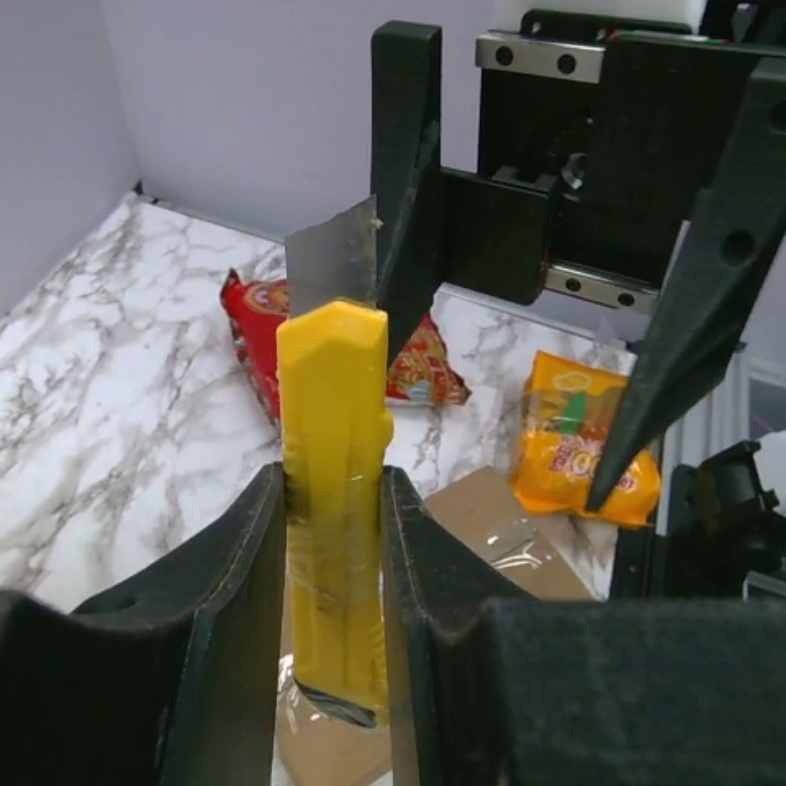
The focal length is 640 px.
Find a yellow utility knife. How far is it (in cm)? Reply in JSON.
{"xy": [331, 339], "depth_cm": 12.2}
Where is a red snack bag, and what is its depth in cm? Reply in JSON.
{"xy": [421, 377], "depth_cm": 65.9}
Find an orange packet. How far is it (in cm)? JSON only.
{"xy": [572, 397], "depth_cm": 62.8}
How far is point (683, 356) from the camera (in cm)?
17.9
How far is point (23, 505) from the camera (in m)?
0.599
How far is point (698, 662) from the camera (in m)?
0.031
